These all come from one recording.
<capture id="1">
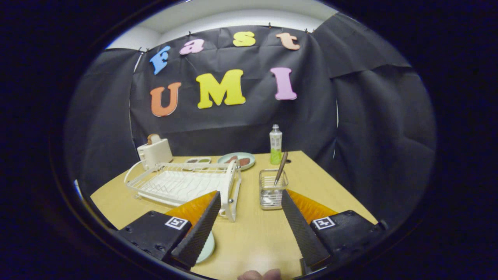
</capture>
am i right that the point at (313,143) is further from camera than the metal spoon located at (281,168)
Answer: Yes.
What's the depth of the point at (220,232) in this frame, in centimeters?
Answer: 20.7 cm.
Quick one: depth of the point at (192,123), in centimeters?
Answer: 84.6 cm.
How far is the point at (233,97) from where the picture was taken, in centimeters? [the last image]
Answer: 83.2 cm.
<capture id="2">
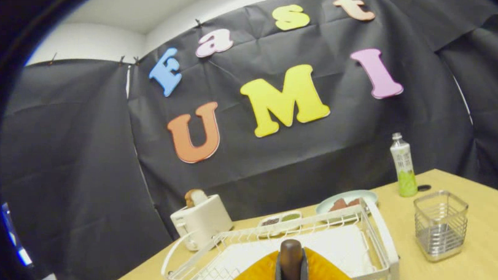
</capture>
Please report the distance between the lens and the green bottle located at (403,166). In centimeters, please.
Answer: 43.3 cm.
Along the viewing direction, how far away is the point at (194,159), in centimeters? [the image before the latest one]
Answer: 72.4 cm.
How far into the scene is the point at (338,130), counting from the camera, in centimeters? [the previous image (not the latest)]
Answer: 82.0 cm.
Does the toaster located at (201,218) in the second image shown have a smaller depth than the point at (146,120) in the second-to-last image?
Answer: Yes.
